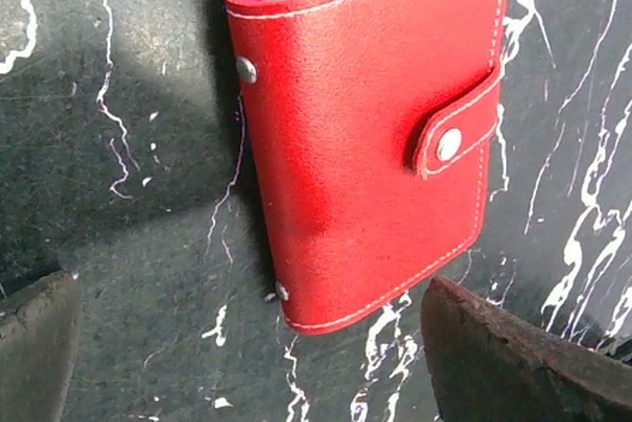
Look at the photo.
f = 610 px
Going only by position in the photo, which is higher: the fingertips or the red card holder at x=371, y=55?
The red card holder at x=371, y=55.
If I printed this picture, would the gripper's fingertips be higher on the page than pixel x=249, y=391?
Yes.
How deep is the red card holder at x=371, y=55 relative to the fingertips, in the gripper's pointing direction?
0.037 m.
